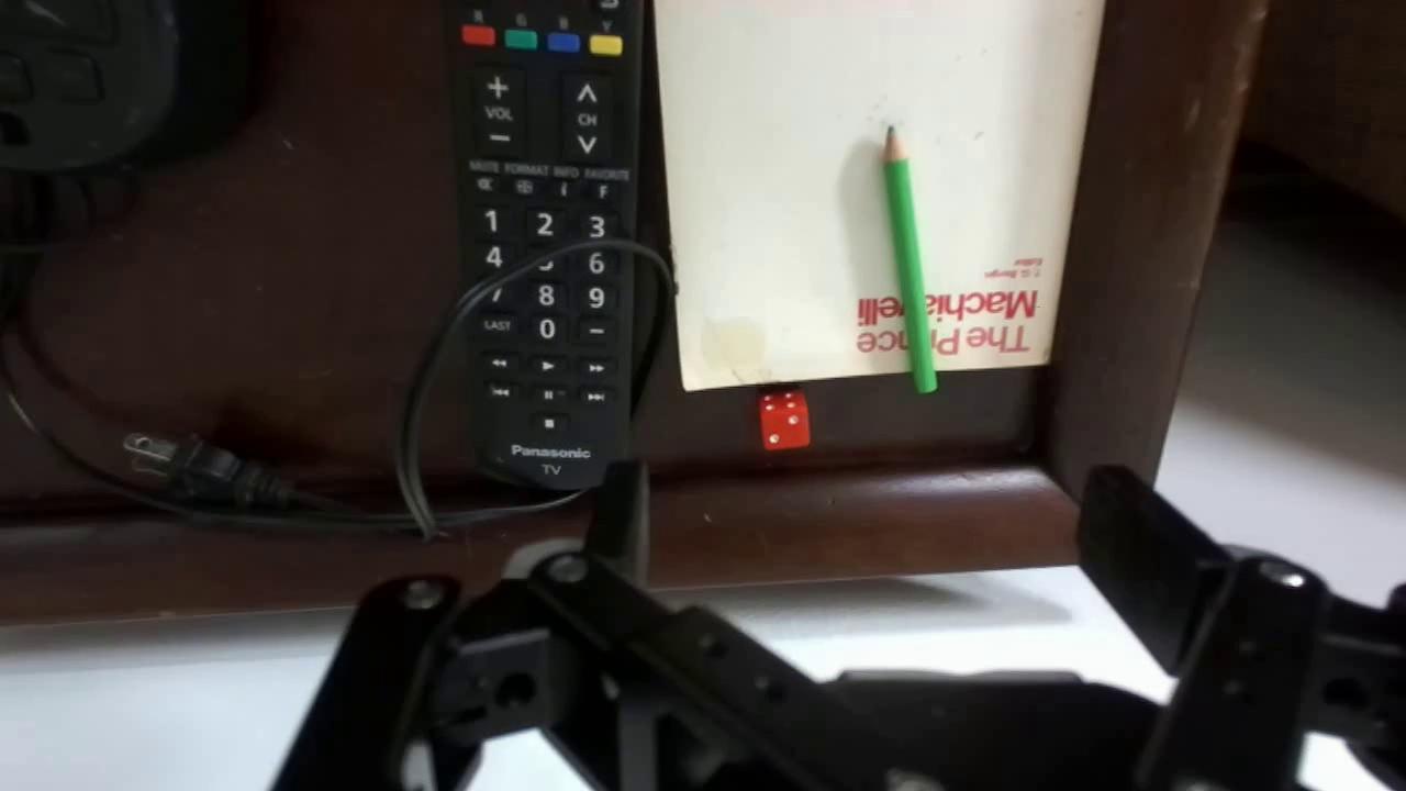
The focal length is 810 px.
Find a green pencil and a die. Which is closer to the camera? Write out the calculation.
Green pencil: pixel (895, 157), depth ≈ 23.9 cm
Die: pixel (783, 408), depth ≈ 27.4 cm
Comparison: 23.9 < 27.4
Closer to the camera: green pencil
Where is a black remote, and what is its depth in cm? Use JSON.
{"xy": [544, 53], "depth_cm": 21.2}
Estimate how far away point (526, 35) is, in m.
0.210
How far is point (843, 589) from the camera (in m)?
0.325
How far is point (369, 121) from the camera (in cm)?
24.3
